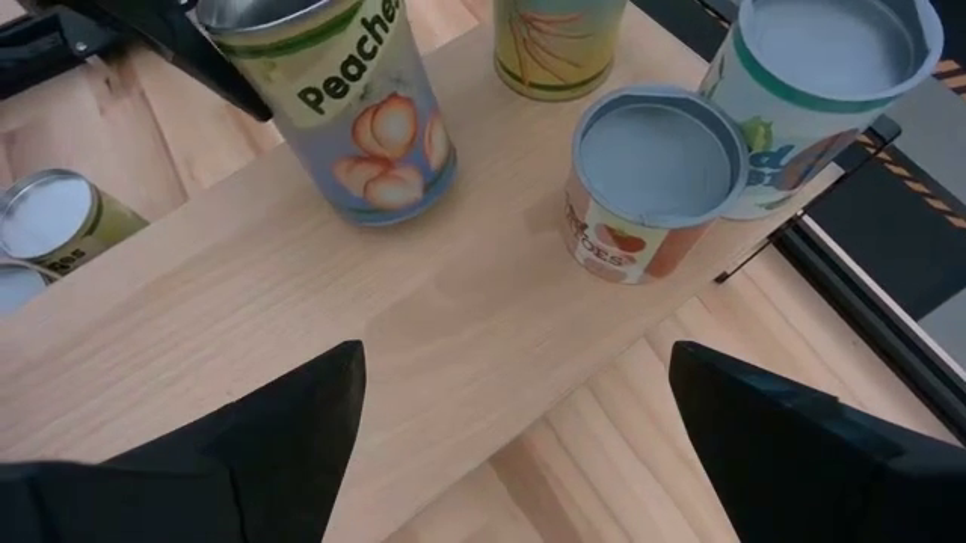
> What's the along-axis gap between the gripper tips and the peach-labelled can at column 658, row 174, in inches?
3.9 inches.
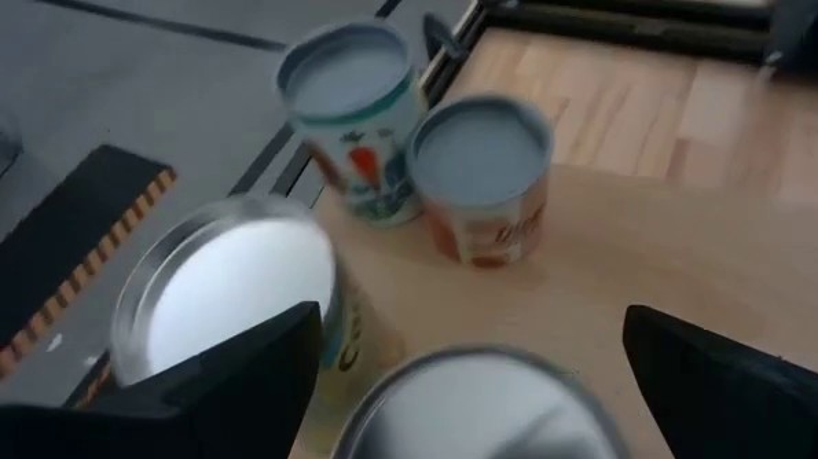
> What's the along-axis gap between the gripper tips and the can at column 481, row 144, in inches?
4.5 inches.
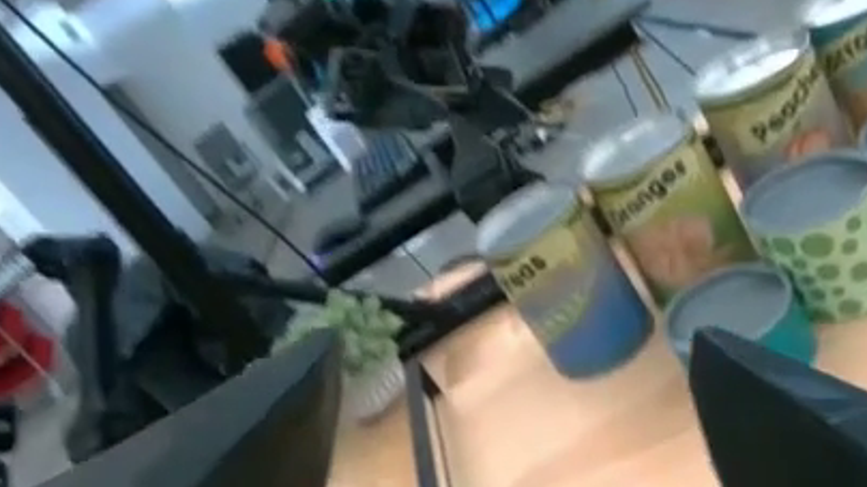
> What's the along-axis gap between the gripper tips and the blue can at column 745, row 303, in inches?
8.0 inches.
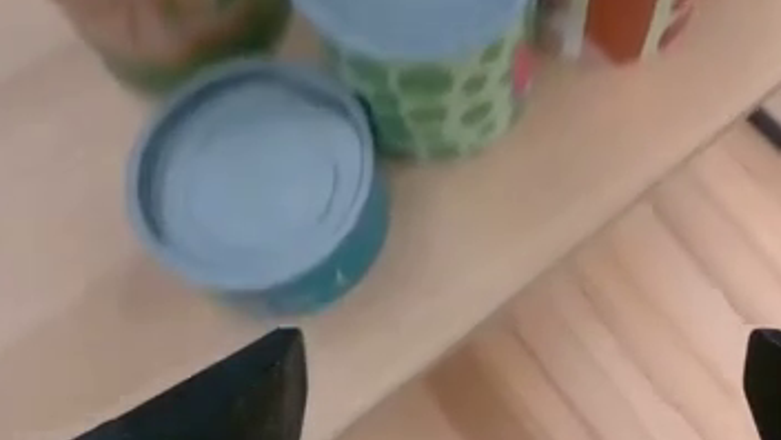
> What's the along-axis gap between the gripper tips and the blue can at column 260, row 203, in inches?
3.2 inches.
